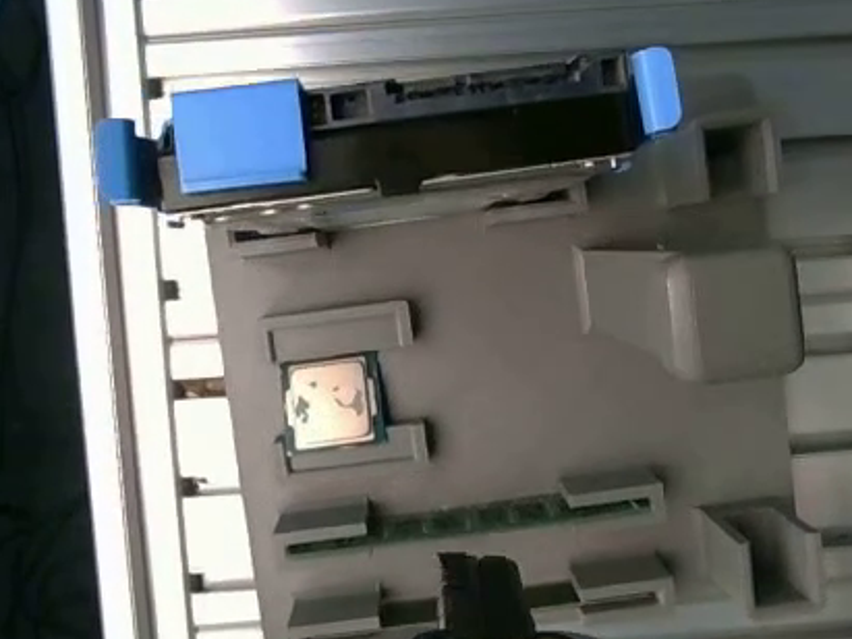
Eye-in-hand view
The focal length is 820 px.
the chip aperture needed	3.8 centimetres
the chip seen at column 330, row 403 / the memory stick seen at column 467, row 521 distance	6.8 centimetres
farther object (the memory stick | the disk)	the memory stick
